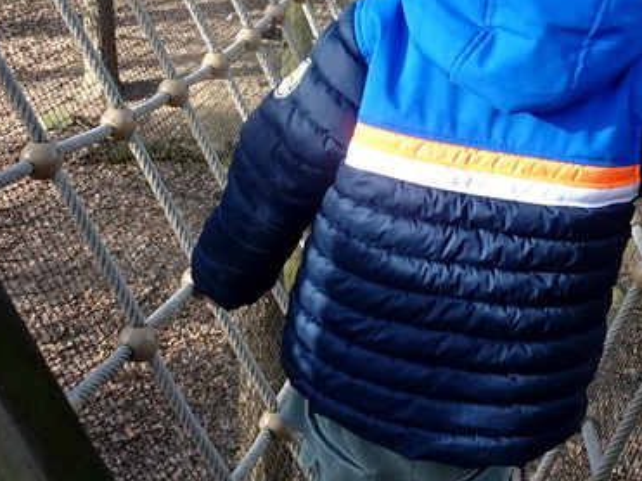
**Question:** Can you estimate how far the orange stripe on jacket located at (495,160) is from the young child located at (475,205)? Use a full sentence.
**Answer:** The Euclidean distance from the young child located at (475,205) to the orange stripe on jacket located at (495,160) measures 5 cm.

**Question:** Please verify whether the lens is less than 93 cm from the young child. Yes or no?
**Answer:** no

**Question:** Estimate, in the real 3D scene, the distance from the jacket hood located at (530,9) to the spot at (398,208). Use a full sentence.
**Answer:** The distance from the jacket hood located at (530,9) to the spot at (398,208) is 22 cm.

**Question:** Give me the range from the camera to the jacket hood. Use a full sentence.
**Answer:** By my estimate, the jacket hood is 119 cm from the camera.

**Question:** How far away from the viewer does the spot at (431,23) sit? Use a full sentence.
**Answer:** The range from the camera to the spot at (431,23) is 121 cm.

